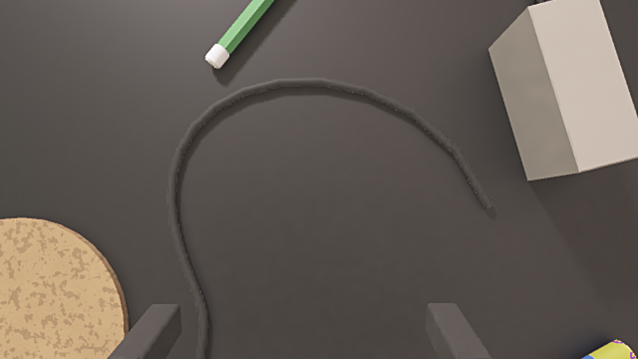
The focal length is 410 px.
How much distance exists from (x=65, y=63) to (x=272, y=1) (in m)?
0.100

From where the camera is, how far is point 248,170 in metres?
0.184

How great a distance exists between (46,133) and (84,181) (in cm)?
2.9

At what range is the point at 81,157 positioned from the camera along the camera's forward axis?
0.614ft

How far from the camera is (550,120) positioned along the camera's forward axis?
150 mm

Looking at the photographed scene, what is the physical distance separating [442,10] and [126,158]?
0.517ft

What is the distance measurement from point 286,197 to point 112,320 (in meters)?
0.091

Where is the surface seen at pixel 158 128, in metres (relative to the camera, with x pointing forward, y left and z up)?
(0.187, 0.073, 0.023)

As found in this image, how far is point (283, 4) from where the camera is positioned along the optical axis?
18.9 cm

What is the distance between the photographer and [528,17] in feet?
0.482

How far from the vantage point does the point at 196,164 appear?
0.185 m

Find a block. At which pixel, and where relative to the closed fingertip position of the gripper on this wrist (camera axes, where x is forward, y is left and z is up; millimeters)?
(565, 90), offset (11, -90, 75)

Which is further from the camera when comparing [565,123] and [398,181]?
[398,181]

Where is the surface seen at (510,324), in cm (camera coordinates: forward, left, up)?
(17.4, -8.1, -6.1)

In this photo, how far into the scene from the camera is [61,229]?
18.1 centimetres

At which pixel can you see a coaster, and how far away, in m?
[56, 294], 0.179 m

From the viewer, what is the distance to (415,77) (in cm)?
18.4

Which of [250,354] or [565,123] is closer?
[565,123]

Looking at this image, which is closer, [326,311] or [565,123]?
[565,123]
